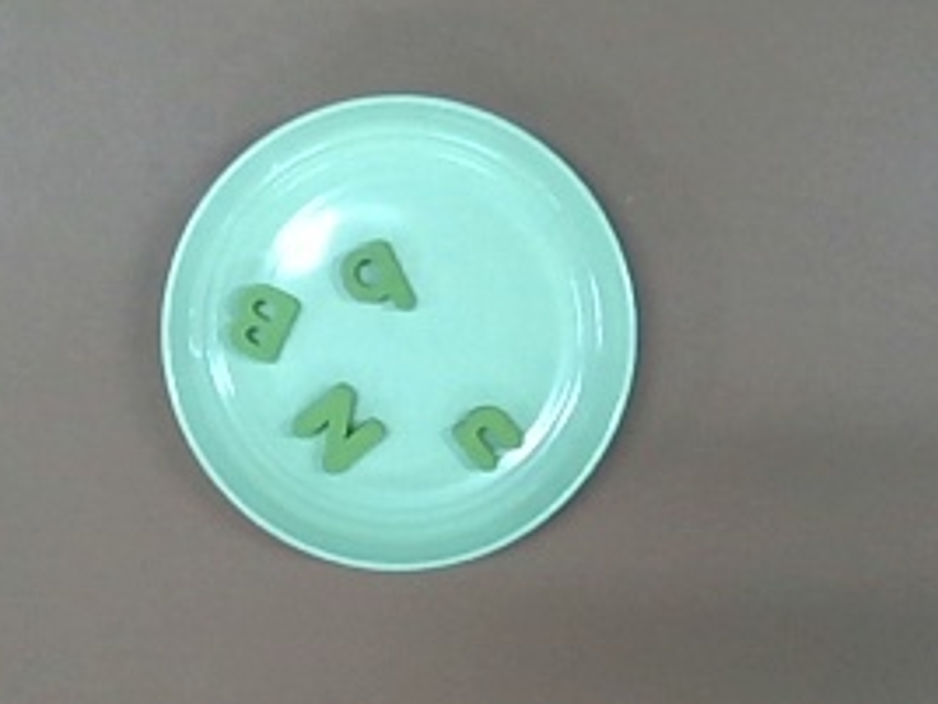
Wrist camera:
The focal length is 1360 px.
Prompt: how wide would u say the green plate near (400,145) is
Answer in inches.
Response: 7.9 inches.

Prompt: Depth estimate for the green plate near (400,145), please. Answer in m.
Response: 0.576 meters.

